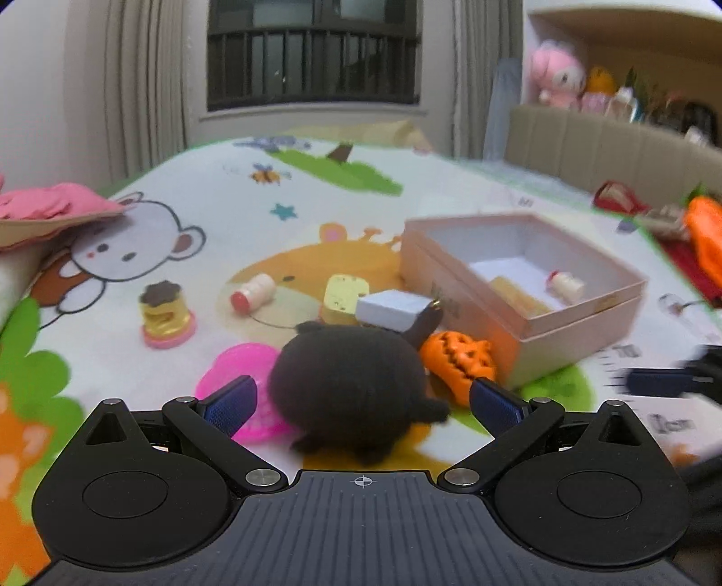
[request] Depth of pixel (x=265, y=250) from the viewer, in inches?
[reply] 16.5
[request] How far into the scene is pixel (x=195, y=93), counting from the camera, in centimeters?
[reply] 149.7
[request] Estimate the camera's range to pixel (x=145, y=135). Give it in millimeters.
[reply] 1418
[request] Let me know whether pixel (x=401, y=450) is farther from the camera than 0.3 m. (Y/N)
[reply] N.
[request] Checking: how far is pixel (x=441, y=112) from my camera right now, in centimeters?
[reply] 203.8
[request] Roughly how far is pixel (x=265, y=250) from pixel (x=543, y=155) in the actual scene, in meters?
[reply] 1.329
